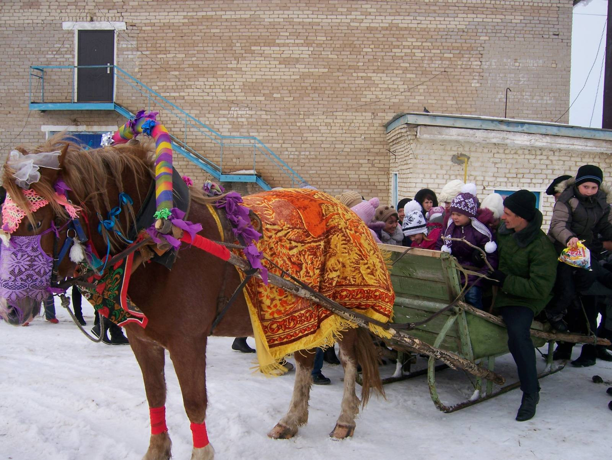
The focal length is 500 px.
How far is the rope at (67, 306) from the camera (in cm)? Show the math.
Opposite edges: (60, 294), (101, 342)
Actual span ≈ 33.7 cm
Apparent span = √((101 - 60)² + (342 - 294)²) = 63 px
Distance from the camera = focal length · actual span / apparent span = 500 · 33.7 / 63 = 267.5 cm
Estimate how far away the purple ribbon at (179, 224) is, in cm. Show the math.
Opposite edges: (154, 216), (192, 243)
Actual span ≈ 21.8 cm
Apparent span = √((192 - 154)² + (243 - 216)²) = 47 px
Distance from the camera = focal length · actual span / apparent span = 500 · 21.8 / 47 = 231.9 cm
